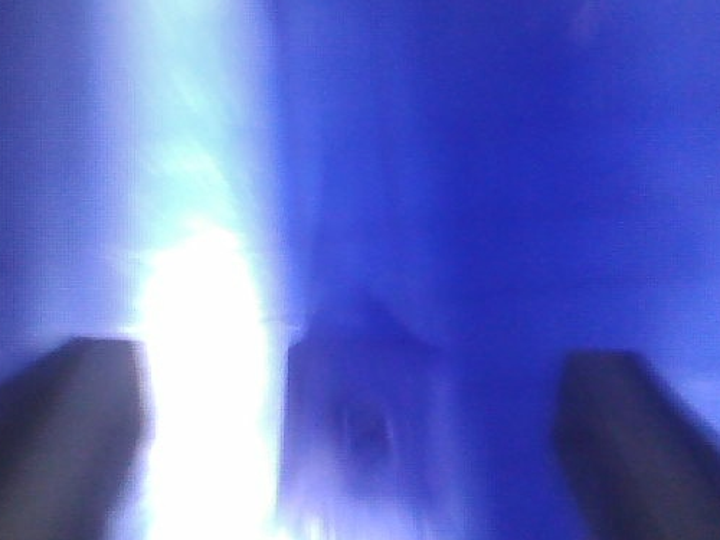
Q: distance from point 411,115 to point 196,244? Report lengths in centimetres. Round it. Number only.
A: 10
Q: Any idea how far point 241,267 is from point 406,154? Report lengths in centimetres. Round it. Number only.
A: 8
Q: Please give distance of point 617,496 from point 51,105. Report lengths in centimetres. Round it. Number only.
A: 26
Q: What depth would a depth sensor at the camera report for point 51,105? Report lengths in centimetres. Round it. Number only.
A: 28
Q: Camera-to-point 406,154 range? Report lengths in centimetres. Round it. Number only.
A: 28
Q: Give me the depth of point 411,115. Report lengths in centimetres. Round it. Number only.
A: 29
